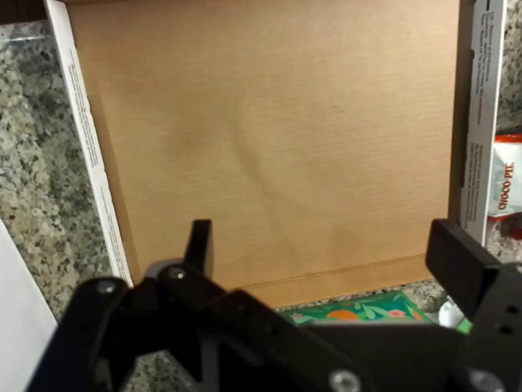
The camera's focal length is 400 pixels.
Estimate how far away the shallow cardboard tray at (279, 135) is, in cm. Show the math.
Physical size ≈ 41.1 cm
Edge pixels: (84, 152), (489, 152)
Apparent size = 489 − 84 = 405 px
Depth = focal length × physical size ÷ apparent size = 400 × 41.1 ÷ 405 = 40.6 cm
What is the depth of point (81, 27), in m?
0.357
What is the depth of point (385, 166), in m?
0.444
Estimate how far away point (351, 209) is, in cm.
45.5
